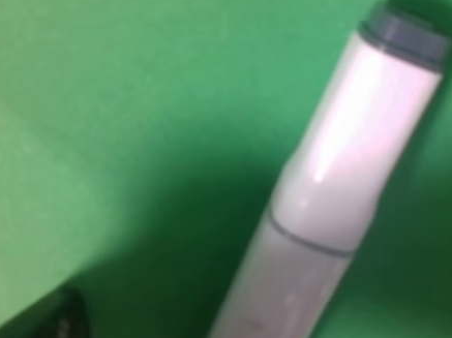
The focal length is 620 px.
Taken left-right from the claw, the white pen is located 2 mm to the left.
In camera coordinates, the white pen has a depth of 97 mm.
In the wrist view, the vertical jog that puts the tool tip in line with the white pen is 28 mm up.
